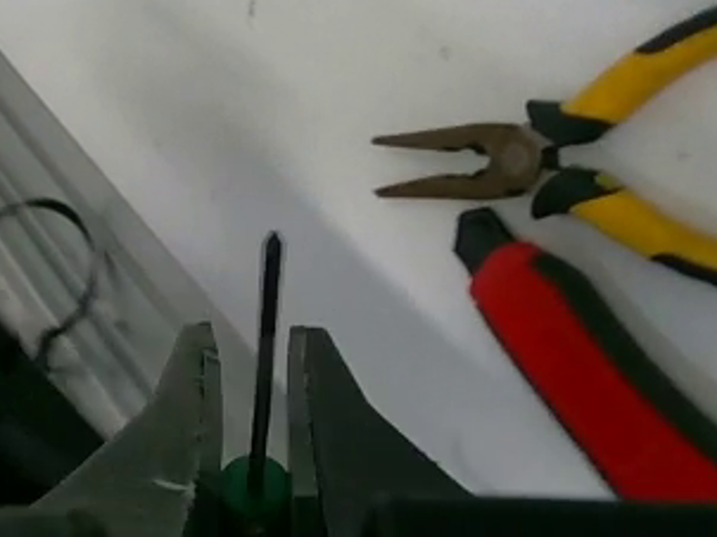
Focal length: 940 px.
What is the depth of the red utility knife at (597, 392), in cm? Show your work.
Actual size ≈ 3.0 cm
Edge pixels: (565, 426), (640, 350)
Size in the image = √((640 - 565)² + (426 - 350)²) = 107 px
Depth = focal length · actual size / size in the image = 940 · 3.0 / 107 = 26.4 cm
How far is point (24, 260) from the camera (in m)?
0.499
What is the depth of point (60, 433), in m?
0.193
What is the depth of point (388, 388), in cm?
33.0
